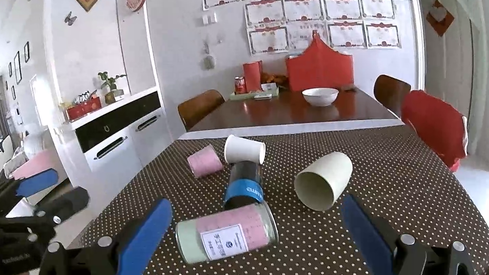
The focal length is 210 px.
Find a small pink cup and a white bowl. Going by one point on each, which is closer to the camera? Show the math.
Small pink cup: pixel (204, 162), depth ≈ 48.6 cm
White bowl: pixel (326, 98), depth ≈ 88.7 cm
Depths: 48.6 < 88.7
Closer: small pink cup
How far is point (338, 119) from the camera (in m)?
0.737
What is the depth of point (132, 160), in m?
1.337
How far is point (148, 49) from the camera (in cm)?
151.1
